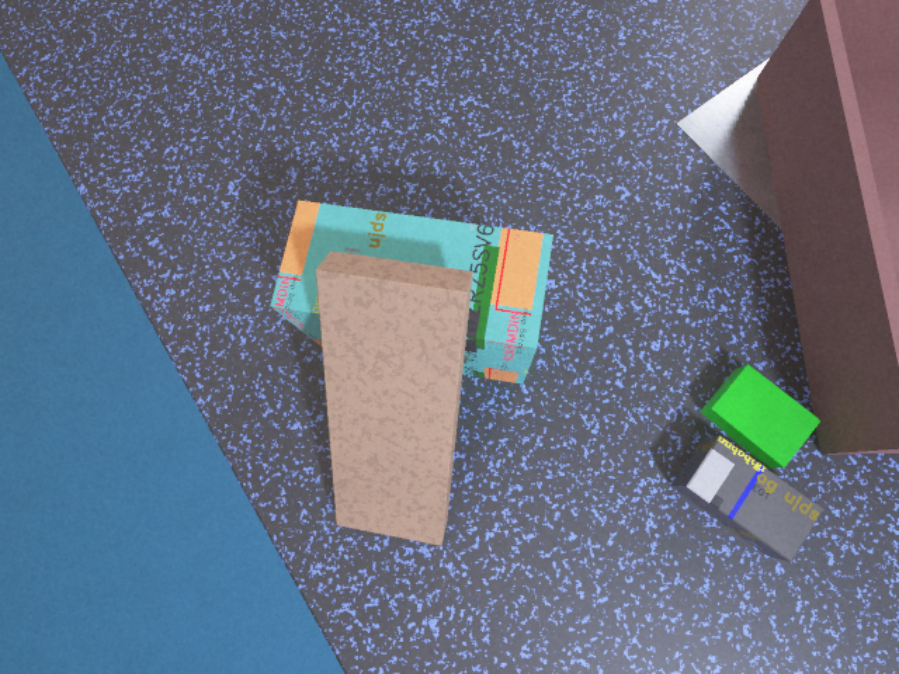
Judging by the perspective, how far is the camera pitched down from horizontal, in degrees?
75°
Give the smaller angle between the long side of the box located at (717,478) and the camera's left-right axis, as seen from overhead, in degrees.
38°
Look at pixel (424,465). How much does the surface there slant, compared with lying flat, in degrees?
49°
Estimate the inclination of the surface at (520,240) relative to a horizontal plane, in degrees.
0°
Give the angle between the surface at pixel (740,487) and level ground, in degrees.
0°
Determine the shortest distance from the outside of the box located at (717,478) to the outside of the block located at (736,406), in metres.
0.008 meters
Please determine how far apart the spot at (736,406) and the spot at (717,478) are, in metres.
0.044 meters
